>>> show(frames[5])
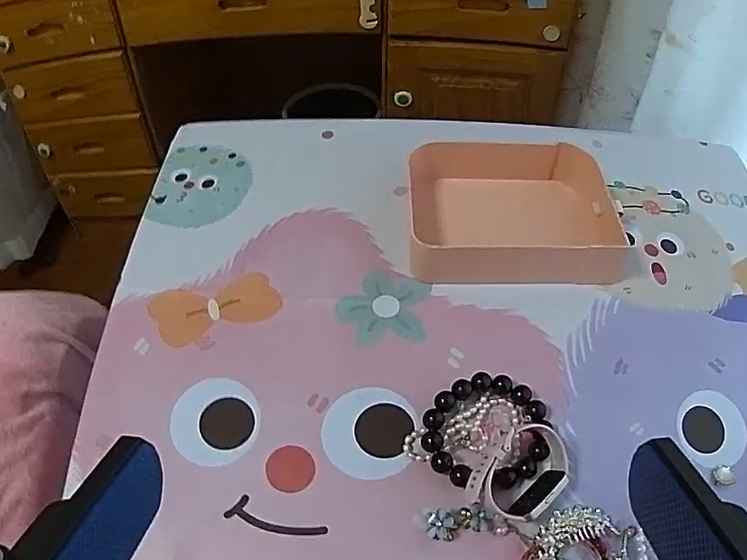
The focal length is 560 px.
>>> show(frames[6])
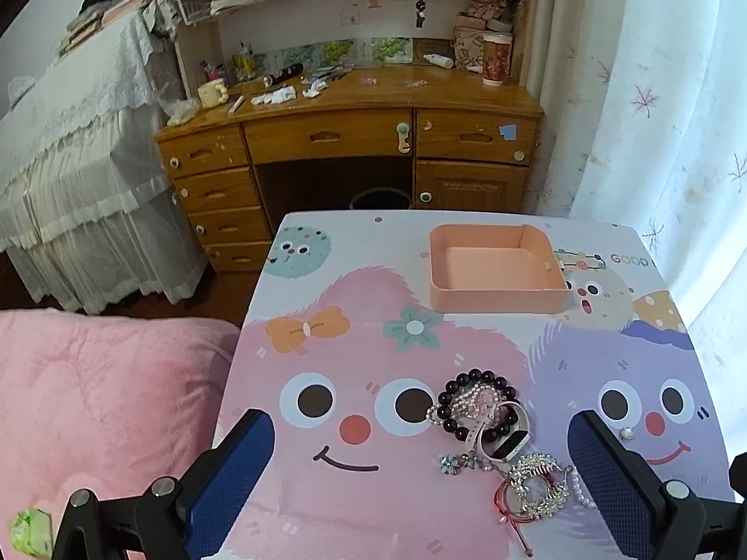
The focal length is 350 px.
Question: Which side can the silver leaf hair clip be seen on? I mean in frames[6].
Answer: right

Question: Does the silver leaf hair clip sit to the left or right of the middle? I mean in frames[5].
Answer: right

